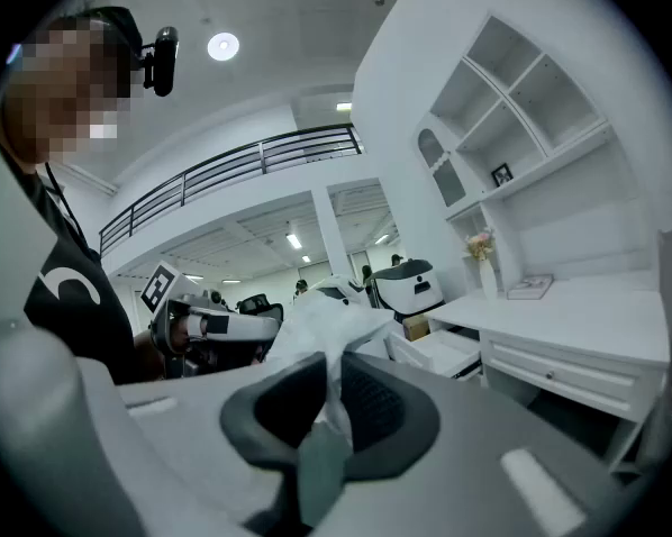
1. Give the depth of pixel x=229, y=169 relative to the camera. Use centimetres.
Approximately 230.1 cm.
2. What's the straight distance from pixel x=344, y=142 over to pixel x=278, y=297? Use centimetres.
About 432.1 cm.
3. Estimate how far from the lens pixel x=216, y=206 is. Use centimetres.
That's 204.7 cm.
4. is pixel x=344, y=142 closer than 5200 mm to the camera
yes
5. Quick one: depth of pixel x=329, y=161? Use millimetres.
Roughly 2256 mm.
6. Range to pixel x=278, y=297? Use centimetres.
Around 492.2 cm.
